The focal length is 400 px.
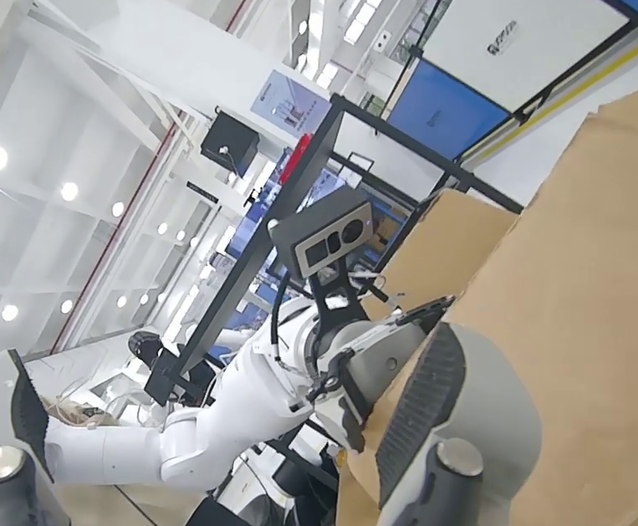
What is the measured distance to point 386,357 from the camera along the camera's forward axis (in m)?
0.280

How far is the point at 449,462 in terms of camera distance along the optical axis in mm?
75

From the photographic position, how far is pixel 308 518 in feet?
4.229

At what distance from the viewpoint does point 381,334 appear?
0.945ft

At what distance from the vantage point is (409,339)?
284 millimetres

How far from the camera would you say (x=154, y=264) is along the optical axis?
6373mm

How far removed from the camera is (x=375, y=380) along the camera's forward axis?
276 millimetres

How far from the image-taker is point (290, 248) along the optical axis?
271 millimetres

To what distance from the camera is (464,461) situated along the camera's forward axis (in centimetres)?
7.5
